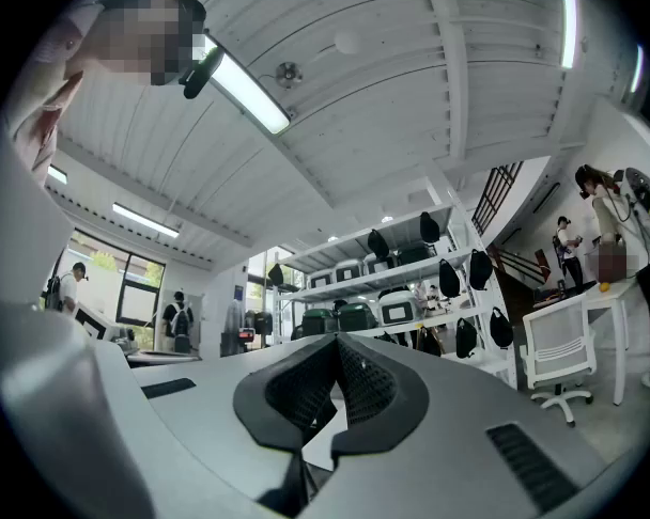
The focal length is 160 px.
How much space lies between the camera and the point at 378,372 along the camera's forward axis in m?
0.065

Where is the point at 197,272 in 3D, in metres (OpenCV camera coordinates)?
(-3.403, 0.363, 3.705)

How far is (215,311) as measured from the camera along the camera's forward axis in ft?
12.209

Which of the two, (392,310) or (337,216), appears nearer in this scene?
(392,310)

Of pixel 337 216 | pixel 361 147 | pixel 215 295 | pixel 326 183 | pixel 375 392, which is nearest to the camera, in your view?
pixel 375 392

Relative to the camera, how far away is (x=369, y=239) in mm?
1274

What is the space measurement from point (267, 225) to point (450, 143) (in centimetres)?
316.4

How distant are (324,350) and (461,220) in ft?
4.980

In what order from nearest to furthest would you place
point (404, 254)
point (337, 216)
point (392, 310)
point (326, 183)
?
point (392, 310) → point (404, 254) → point (326, 183) → point (337, 216)

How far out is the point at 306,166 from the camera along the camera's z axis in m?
1.859

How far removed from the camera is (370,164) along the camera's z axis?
6.146 ft

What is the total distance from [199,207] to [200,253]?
76.01 inches

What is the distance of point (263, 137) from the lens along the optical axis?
1275 millimetres

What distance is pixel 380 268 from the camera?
53.41 inches

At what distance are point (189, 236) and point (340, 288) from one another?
3515mm

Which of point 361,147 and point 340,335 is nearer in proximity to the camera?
point 340,335

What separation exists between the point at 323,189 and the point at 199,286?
3954 mm

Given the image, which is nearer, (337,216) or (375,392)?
(375,392)

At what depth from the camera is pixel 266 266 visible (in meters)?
5.514

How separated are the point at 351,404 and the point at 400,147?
2.316 metres

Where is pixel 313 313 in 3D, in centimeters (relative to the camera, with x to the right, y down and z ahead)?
(-11.1, 52.5, 152.5)

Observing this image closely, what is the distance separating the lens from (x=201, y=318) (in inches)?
130.39

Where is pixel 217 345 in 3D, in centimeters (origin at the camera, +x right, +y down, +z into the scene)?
(-261.9, 207.8, 328.0)
